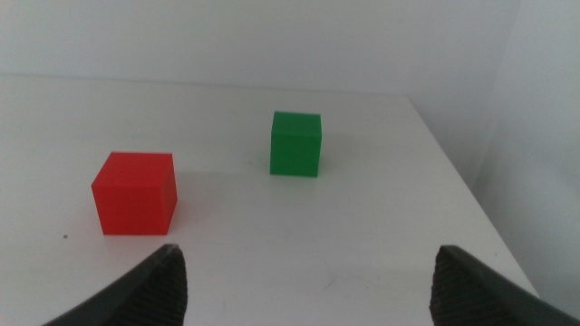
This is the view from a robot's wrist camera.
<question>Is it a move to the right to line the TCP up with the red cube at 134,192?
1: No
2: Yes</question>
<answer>1</answer>
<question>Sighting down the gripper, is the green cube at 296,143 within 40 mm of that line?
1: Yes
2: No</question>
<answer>2</answer>
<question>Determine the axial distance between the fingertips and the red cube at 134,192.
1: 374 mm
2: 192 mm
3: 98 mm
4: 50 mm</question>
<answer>2</answer>
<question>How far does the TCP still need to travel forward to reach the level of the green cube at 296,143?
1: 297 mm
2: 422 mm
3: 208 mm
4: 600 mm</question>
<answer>1</answer>
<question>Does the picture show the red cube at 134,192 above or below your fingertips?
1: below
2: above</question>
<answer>2</answer>
